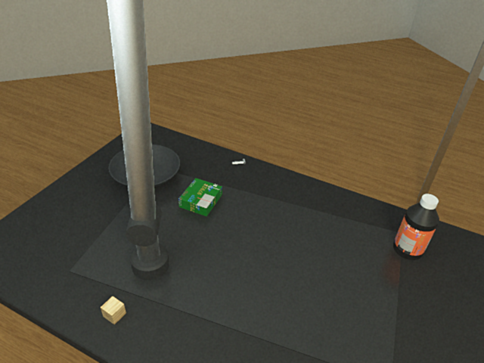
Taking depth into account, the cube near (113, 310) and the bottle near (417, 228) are 58.8 centimetres apart.
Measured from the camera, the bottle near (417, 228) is 81.4 centimetres away.
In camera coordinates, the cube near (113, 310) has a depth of 71.7 centimetres.
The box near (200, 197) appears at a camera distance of 94.8 centimetres.
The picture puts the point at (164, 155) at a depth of 107.8 centimetres.
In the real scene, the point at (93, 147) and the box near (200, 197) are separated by 194.8 centimetres, point to point.
